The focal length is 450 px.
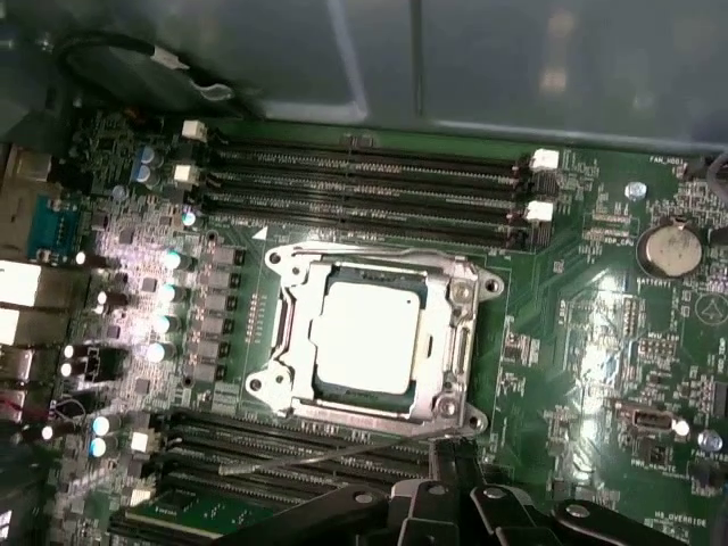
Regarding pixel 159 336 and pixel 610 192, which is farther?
pixel 159 336

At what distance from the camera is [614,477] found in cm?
17.3

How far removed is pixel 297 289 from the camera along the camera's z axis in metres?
0.194

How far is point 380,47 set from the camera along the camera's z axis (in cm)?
14.2

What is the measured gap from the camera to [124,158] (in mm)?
216

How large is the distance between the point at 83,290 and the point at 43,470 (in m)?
0.086

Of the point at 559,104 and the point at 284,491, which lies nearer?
the point at 559,104

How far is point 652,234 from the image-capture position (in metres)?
0.173

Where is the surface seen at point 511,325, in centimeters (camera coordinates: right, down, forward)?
(6.1, 1.8, 18.4)

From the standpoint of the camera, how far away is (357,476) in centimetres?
18.5

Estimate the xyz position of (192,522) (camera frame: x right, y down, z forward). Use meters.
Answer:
(-0.066, 0.094, 0.173)

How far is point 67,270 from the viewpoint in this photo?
201 millimetres

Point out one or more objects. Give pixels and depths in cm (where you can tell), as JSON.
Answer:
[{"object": "coin battery", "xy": [671, 249], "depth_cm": 17.2}, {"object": "cpu cover", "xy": [461, 330], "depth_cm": 18.0}, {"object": "thin wire locking lever", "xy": [320, 456]}]

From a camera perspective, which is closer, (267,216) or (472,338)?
(472,338)

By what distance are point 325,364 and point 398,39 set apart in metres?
0.121

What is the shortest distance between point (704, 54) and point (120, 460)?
0.858ft

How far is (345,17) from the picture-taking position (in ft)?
0.429
